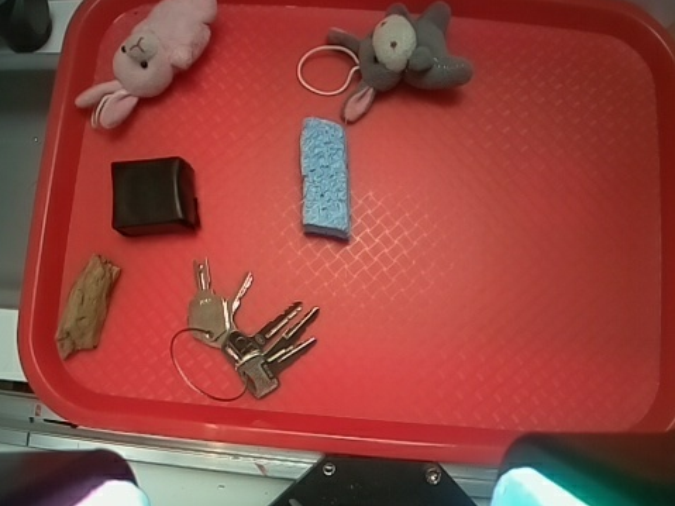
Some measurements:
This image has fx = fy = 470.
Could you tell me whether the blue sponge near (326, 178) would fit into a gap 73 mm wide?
yes
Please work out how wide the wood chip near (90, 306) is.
2.7 cm
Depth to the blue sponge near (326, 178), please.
29.6 cm
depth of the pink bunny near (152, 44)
28.7 cm
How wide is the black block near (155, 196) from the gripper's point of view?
5.3 cm
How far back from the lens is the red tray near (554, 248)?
30.4 cm
